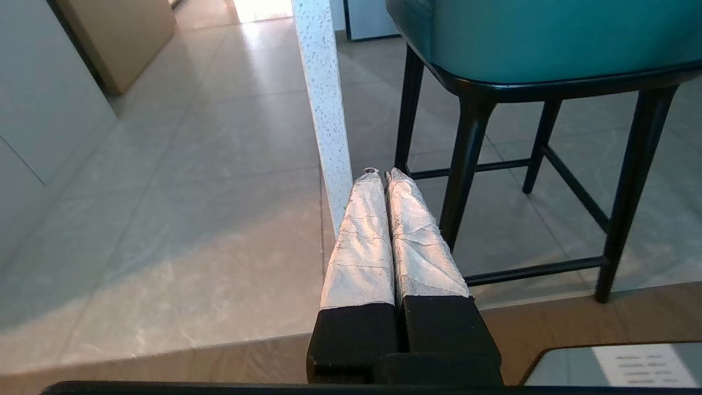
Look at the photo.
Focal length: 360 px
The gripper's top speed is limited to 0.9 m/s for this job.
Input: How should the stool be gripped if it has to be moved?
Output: Firmly, by one of its legs or rungs
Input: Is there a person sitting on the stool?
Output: No, nobody is sitting on the stool.
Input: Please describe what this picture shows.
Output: A gripper with silvery wrapped fingers points at a tiled floor, with a teal-seated stool on black legs to the right and a pale speckled upright panel beside it.
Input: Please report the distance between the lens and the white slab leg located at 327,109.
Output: 440 mm
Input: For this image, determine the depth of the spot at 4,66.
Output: 1106 mm
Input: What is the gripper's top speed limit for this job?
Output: The gripper's top speed limit is 0.9 m/s.
